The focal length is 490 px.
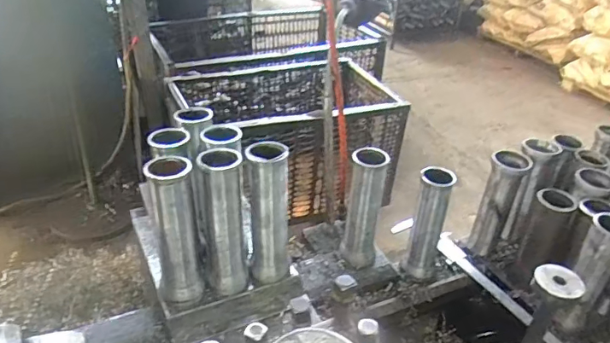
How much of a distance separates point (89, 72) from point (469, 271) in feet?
6.06

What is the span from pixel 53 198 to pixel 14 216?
201mm

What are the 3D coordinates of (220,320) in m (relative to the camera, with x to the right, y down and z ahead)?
(-0.108, 0.191, 0.632)

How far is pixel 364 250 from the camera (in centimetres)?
76.8

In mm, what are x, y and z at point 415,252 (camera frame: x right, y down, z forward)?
(177, 131, 792)

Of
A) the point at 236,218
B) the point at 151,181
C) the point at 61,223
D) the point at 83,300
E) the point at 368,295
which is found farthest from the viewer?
the point at 61,223

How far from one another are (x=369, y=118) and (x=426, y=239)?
111.2 centimetres

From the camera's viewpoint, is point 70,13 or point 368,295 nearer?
point 368,295

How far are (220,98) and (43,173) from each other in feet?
3.09

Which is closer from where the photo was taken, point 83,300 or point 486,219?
point 486,219

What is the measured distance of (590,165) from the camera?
759mm

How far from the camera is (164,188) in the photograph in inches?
21.74

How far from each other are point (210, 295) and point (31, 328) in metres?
0.80

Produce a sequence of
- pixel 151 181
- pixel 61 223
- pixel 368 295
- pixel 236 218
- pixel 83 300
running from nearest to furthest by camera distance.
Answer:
1. pixel 151 181
2. pixel 236 218
3. pixel 368 295
4. pixel 83 300
5. pixel 61 223

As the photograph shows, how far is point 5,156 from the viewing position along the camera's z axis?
2.25 metres

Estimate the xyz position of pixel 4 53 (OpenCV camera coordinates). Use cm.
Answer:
(-131.8, -51.9, 216.8)

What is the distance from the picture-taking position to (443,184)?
711mm

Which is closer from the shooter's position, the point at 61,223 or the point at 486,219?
the point at 486,219

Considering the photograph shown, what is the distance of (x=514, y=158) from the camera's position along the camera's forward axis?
773mm

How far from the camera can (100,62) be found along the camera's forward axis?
2.14 metres

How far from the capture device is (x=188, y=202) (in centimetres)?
57.4

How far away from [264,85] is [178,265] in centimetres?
169.5

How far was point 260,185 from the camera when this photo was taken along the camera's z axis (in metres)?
0.60
